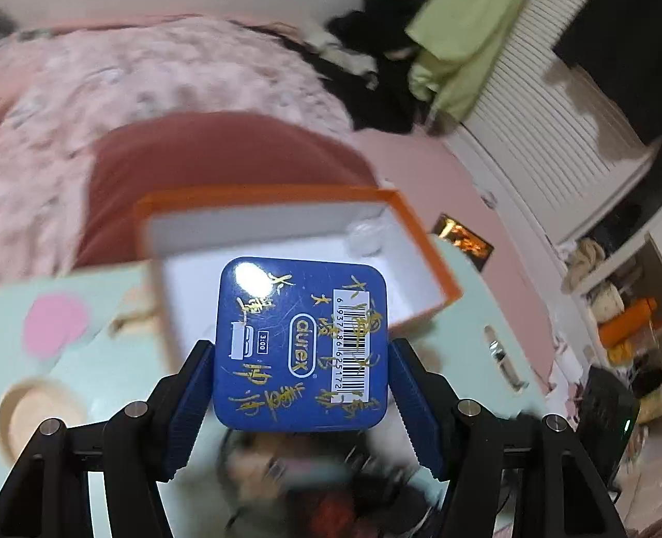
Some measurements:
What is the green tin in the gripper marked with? The tin is blue, not green; it's marked with gold writing.
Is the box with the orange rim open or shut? The box with the orange rim is open.
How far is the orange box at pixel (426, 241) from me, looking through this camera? 11.1 inches
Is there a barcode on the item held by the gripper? Yes, there is a white barcode label on it.
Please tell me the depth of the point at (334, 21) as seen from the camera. 38.5 inches
